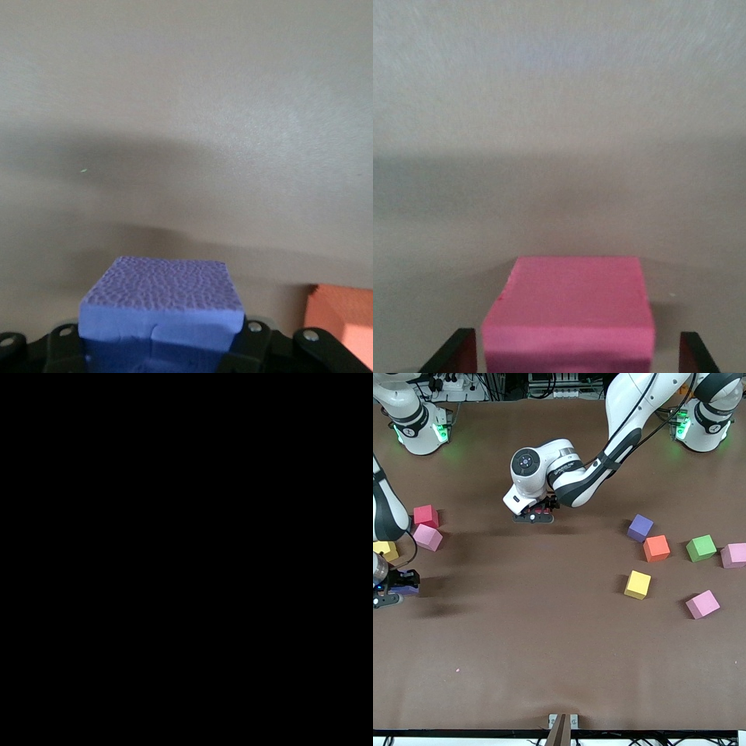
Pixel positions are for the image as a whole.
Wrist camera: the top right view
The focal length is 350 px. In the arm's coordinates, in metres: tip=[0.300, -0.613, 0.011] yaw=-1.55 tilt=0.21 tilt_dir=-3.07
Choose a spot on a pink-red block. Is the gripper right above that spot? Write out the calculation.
Pink-red block: at (567, 344)
Going straight down, the gripper lands at: (578, 349)
Gap right in the image ~ 0.000 m
Gap up in the image ~ 0.031 m
Image right, in the arm's axes = (cos(yaw), sin(yaw)) = (cos(-1.55), sin(-1.55)) = (0.021, -1.000)
Image up, in the arm's axes = (-sin(yaw), cos(yaw)) = (1.000, 0.021)
Move = gap right * image right + gap up * image up = 0.000 * (0.021, -1.000) + 0.031 * (1.000, 0.021) = (0.031, 0.001) m
Target = tip + move = (0.300, -0.613) + (0.031, 0.001) = (0.331, -0.612) m
Distance to move = sqrt(0.031**2 + 0.001**2) = 0.031 m
Lined up (within 0.02 m)? 0.031 >= 0.02, so no
